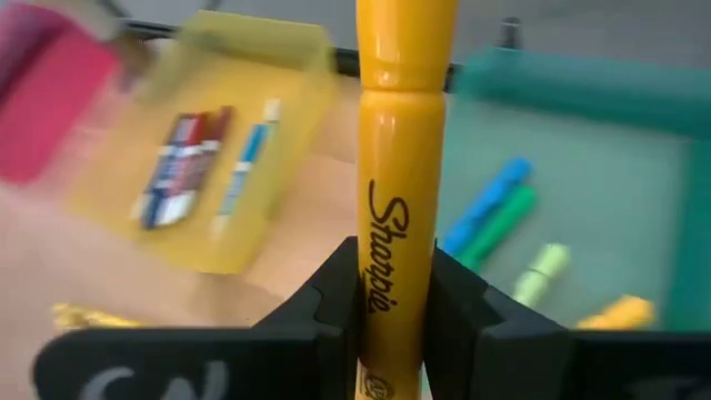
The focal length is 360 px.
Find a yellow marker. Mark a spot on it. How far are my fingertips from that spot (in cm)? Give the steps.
Where the fingertips would meet: at (387, 261), depth ≈ 10.9 cm
Yellow marker: at (406, 27), depth ≈ 5.8 cm
Ahead = object depth − fingertip depth = 5.8 − 10.9 = -5.1 cm
Right of the fingertips ≈ -0.2 cm
Down from the fingertips ≈ -4.7 cm
Distance = √(ahead² + right² + down²) = √((-5.1)² + (-0.2)² + (-4.7)²) = 6.9 cm
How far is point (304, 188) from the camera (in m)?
0.347
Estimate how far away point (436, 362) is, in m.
0.082
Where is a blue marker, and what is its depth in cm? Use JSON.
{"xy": [514, 172], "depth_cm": 28.2}
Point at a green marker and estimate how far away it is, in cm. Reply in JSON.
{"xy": [517, 206], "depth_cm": 27.1}
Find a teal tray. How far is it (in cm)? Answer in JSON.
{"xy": [606, 120], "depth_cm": 28.7}
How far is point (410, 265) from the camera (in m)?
0.072
